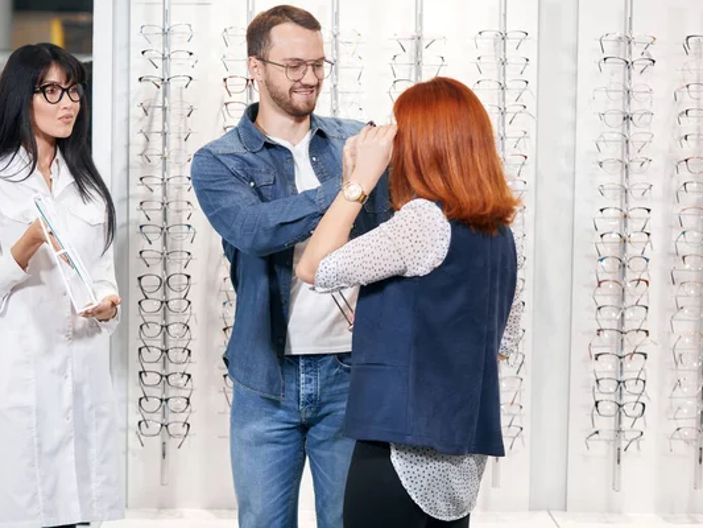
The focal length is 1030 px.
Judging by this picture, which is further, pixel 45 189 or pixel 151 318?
pixel 151 318

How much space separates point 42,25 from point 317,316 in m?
2.32

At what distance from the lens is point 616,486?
4.58 m

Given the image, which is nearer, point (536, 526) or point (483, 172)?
point (483, 172)

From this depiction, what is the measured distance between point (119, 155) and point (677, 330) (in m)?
2.60

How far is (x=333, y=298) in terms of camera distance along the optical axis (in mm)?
2730

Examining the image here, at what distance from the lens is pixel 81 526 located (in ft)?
14.2

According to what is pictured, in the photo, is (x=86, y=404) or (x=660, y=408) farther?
(x=660, y=408)

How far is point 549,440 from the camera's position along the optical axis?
15.4 ft

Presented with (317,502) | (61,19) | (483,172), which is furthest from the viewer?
(61,19)

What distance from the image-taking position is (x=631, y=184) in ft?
15.0

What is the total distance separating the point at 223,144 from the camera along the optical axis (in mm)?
2792

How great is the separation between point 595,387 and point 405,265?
8.69 ft

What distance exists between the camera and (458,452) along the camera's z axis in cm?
225

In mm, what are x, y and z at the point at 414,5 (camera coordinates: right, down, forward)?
(278, -1133, 4513)

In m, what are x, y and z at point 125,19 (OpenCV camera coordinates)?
(-0.99, -1.08, 4.51)

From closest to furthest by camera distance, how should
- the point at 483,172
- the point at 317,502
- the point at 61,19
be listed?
1. the point at 483,172
2. the point at 317,502
3. the point at 61,19

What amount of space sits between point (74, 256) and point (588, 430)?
2.67 meters

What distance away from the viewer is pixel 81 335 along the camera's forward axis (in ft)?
10.1

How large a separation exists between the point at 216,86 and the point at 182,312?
39.8 inches

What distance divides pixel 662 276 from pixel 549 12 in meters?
1.28

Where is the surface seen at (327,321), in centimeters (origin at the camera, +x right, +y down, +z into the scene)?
(-6, 15, 273)

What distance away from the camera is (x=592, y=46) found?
4.53 metres
